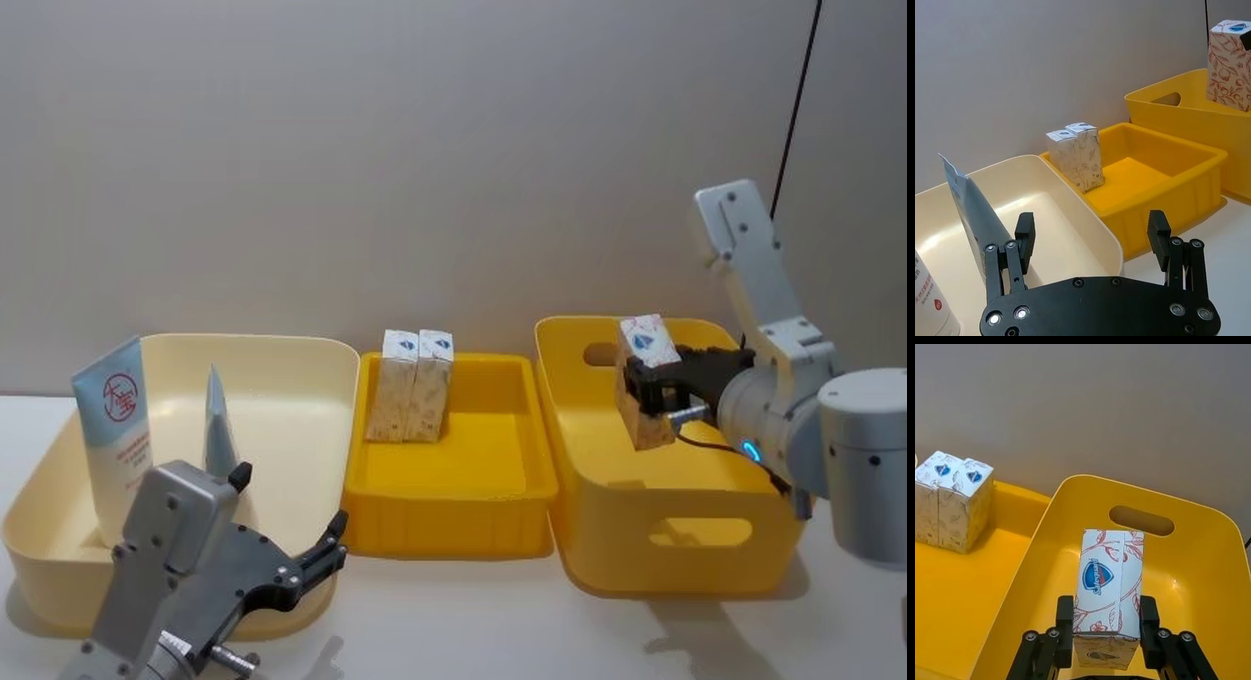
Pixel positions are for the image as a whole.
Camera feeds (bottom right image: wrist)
- How far is the blue shield badge at (1097, 577) from me, looking through this camera? Roughly is fine. Don't use digits.
- Sixteen centimetres
- Would a 2.7 centimetres slot accommodate the blue shield badge at (1097, 577) widthwise? Answer yes or no.
- Yes
